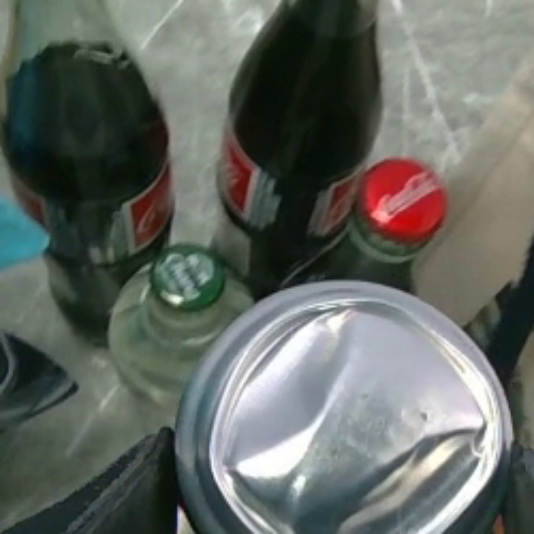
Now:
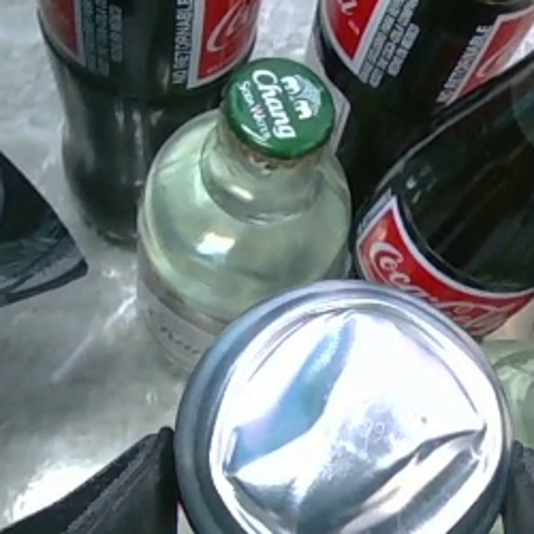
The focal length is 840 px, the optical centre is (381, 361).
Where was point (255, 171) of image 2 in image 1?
[179, 317]
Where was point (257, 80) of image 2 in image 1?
[169, 262]
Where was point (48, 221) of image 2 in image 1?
[47, 366]
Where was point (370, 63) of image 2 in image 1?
[255, 216]
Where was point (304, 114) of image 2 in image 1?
[204, 279]
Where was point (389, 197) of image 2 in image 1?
hidden
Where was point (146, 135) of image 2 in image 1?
[108, 280]
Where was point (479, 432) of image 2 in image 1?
moved
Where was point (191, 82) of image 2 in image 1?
[131, 251]
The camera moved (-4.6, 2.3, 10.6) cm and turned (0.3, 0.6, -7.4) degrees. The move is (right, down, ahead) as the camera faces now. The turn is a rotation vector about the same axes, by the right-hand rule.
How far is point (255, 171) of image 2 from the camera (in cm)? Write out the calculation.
Match in image 1: (179, 317)
Lens distortion: small
Corrected for the turn = (179, 317) rotated by (-0.3, -0.6, 7.4) degrees = (177, 295)
Parallax in y = 295 - 171 = 124 px
Pixels from centre = 295 - 361 = -66 px
Depth = (focal length · move down - pixels from centre · move ahead) / parallax = (840 · 2.3 - (-66) · 10.6) / 124 = (1932 - (-699.6)) / 124 = 2631.6 / 124 = 21.2 cm
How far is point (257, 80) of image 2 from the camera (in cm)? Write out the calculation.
Match in image 1: (169, 262)
Lens distortion: small
Corrected for the turn = (169, 262) rotated by (-0.3, -0.6, 7.4) degrees = (174, 239)
Parallax in y = 239 - 80 = 159 px
Pixels from centre = 239 - 361 = -122 px
Depth = (focal length · move down - pixels from centre · move ahead) / parallax = (840 · 2.3 - (-122) · 10.6) / 159 = (1932 - (-1293.2)) / 159 = 3225.2 / 159 = 20.3 cm
